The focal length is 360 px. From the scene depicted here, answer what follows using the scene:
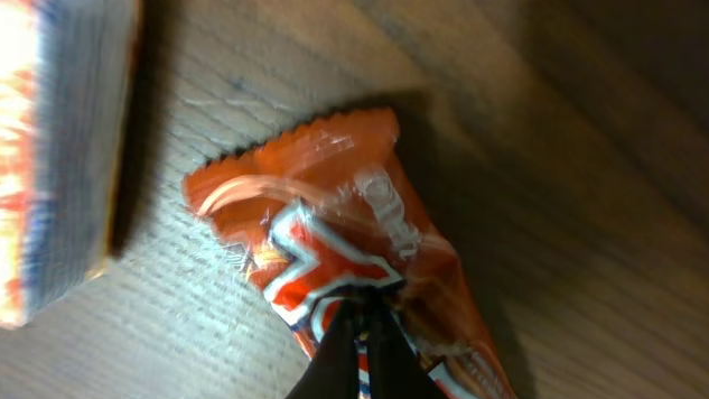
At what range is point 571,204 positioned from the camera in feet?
0.299

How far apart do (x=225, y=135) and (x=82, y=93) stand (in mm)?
29

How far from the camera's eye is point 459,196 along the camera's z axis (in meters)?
0.092

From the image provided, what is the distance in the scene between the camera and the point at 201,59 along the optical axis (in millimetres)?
85

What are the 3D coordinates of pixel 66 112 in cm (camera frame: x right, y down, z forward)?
(-5.5, -1.7, 6.8)

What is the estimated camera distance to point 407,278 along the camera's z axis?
8.9 centimetres

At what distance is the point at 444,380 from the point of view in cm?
9.3

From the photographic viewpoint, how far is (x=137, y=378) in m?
0.111

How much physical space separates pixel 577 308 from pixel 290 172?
85 millimetres

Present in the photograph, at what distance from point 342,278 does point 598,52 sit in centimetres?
7.8

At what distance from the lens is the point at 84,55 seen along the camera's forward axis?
6.8cm

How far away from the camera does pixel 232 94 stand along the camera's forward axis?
87mm

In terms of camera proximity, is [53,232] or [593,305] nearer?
[53,232]

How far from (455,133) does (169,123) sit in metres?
0.070

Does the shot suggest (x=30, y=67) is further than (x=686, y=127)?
No

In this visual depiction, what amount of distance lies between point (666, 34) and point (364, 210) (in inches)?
3.04

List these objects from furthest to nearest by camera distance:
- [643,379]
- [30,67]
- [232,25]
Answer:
[643,379], [232,25], [30,67]

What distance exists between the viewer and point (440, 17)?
8.1 cm

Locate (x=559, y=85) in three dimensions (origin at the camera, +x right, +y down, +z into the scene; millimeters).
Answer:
(47, -26, 84)

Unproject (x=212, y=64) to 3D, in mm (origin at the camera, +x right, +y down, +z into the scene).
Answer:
(-34, -32, 85)

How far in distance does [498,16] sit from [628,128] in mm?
41

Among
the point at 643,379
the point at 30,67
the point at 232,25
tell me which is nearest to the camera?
the point at 30,67

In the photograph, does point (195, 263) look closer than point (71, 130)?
No
